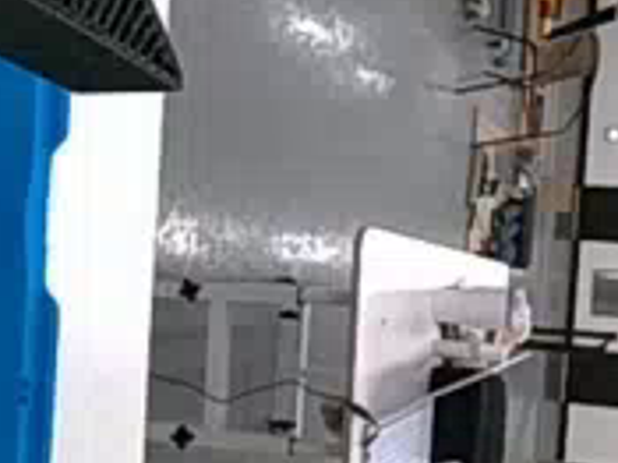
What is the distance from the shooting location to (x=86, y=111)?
0.574 m

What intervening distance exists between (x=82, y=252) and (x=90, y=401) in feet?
0.353

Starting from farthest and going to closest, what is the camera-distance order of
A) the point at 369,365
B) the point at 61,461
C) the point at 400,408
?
the point at 400,408
the point at 369,365
the point at 61,461

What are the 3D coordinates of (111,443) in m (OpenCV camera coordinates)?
(-0.146, 0.161, 0.602)

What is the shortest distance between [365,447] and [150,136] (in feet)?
2.480

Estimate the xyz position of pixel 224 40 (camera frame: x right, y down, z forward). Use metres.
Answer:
(-0.224, -0.534, 2.287)

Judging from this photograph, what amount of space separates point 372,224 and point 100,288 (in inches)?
106.53

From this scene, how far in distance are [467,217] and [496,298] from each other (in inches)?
121.06

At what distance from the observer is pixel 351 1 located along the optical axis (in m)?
3.039

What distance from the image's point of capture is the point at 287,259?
2.627m

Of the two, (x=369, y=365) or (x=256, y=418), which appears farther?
(x=256, y=418)

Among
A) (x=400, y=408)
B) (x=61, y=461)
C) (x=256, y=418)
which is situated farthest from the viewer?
(x=256, y=418)

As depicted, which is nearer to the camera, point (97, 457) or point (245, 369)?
point (97, 457)

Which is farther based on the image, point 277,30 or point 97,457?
point 277,30

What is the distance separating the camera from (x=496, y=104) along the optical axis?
4.930m

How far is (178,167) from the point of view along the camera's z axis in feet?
6.880

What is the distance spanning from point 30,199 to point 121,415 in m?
0.238

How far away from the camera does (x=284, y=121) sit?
2.612 meters

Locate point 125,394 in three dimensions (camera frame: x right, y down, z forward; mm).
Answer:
(-137, 126, 614)

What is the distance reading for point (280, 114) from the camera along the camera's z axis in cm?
257.8

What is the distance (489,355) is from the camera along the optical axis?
62.34 inches

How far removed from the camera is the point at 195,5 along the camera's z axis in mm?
2160

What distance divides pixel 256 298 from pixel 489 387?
1.617 ft
